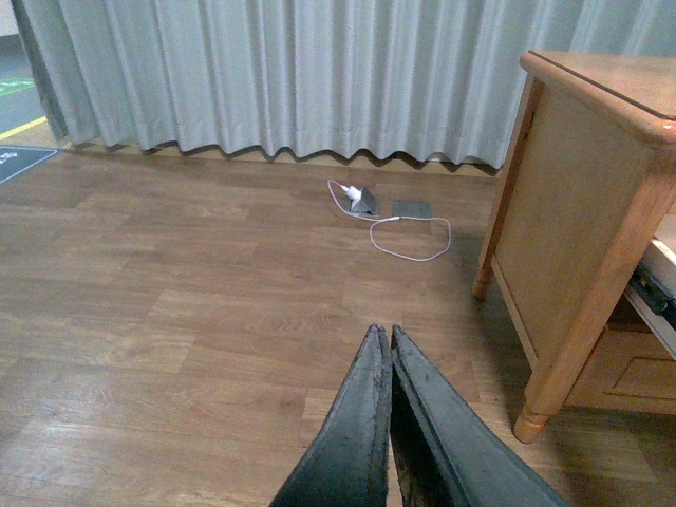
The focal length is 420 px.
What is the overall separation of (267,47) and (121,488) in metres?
1.400

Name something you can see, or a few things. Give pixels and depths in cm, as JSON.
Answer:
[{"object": "table leg", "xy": [538, 416], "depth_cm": 63.5}]

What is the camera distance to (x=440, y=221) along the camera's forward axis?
1359 millimetres

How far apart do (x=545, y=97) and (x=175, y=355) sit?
809 millimetres

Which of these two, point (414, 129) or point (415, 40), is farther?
point (414, 129)

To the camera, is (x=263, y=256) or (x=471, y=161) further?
(x=471, y=161)

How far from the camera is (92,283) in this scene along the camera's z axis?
1010 millimetres

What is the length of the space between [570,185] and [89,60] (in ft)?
5.449

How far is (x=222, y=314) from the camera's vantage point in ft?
3.075

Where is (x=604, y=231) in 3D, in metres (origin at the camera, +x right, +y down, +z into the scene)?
(0.297, -0.031, 0.465)

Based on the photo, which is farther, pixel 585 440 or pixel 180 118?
pixel 180 118

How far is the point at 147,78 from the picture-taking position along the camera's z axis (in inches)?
61.58

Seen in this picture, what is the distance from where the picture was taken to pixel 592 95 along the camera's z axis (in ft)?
1.559

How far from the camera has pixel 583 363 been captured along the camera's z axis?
1.816 feet

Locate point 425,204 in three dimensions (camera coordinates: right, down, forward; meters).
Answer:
(0.303, -0.191, 1.465)

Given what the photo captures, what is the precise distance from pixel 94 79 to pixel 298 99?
0.759 metres

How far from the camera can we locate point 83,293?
98.2 centimetres

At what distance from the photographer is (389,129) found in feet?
5.458
